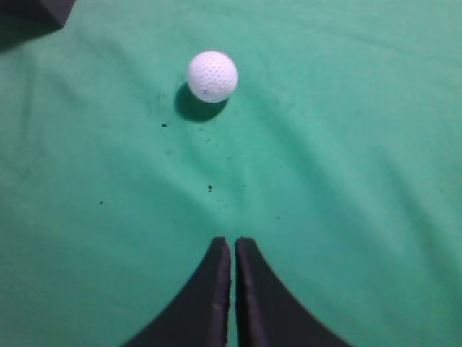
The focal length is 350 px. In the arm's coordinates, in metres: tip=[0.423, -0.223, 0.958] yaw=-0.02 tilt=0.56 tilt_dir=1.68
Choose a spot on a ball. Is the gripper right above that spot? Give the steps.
Ball: at (212, 71)
Where the gripper would land: (241, 218)
Error right in the image: about -0.020 m
Error up in the image: about 0.110 m
Image right, in the arm's axes = (cos(yaw), sin(yaw)) = (cos(-0.02), sin(-0.02)) = (1.000, -0.020)
Image up, in the arm's axes = (-sin(yaw), cos(yaw)) = (0.020, 1.000)
Move = error right * image right + error up * image up = -0.020 * (1.000, -0.020) + 0.110 * (0.020, 1.000) = (-0.018, 0.110) m
Goal = tip + move = (0.423, -0.223) + (-0.018, 0.110) = (0.405, -0.113) m
Length of the move = sqrt((-0.018)^2 + 0.110^2) = 0.111 m
Lined up (within 0.02 m)? 0.111 >= 0.02, so no
